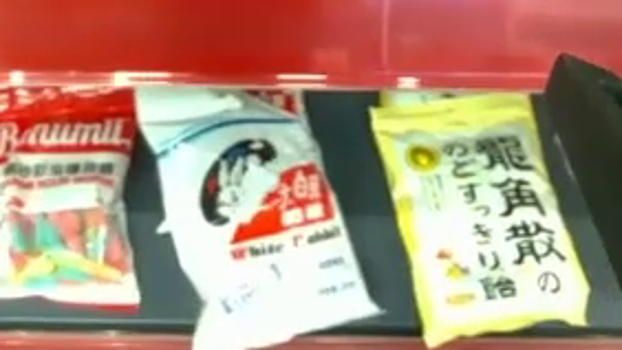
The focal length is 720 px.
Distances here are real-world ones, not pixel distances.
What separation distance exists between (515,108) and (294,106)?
0.185 metres

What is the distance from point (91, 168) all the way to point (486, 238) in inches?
11.72

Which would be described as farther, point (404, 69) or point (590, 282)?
point (590, 282)

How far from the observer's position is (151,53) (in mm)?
180

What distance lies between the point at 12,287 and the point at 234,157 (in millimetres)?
184

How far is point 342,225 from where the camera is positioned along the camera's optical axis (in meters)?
0.544

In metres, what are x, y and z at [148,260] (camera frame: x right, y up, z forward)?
(-0.122, -0.065, 0.540)

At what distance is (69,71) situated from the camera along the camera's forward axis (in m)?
0.181

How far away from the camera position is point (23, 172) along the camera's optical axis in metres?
0.526

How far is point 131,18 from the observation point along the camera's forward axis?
17.4 centimetres

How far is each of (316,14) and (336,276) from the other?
1.197 ft

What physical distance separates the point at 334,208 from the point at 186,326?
5.36 inches

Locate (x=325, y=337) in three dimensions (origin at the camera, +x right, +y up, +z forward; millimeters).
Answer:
(8, -114, 528)

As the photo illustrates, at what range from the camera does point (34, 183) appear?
524 millimetres

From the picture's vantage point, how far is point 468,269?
1.811 ft

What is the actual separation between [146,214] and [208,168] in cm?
7.2

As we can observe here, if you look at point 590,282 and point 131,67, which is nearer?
point 131,67

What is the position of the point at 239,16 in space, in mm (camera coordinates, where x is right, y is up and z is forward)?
(-18, 39, 177)

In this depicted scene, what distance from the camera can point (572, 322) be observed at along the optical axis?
0.557 meters

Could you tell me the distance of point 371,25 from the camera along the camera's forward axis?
18.0 cm
